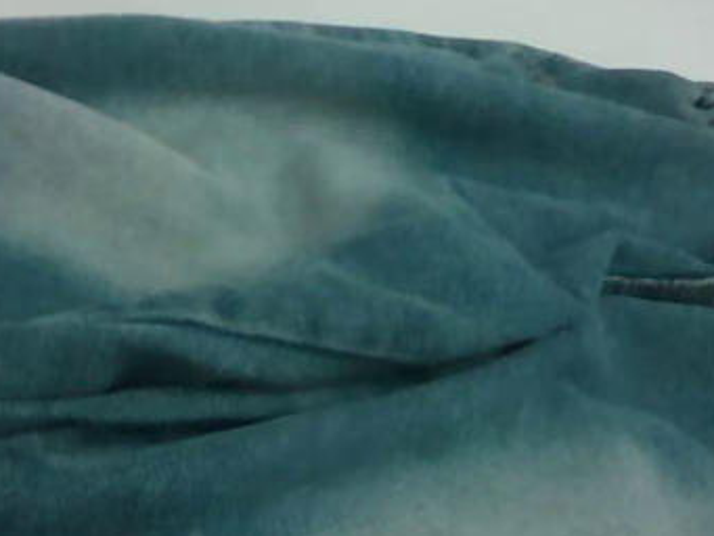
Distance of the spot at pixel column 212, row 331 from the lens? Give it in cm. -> about 26.8 cm
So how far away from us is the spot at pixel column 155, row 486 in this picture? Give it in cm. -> about 24.9 cm
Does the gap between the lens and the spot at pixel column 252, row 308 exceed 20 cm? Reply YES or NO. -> YES
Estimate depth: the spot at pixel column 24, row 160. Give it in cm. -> about 32.7 cm
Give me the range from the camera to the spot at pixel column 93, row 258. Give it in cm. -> about 32.4 cm
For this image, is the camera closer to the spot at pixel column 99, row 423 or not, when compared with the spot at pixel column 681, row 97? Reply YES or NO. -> YES
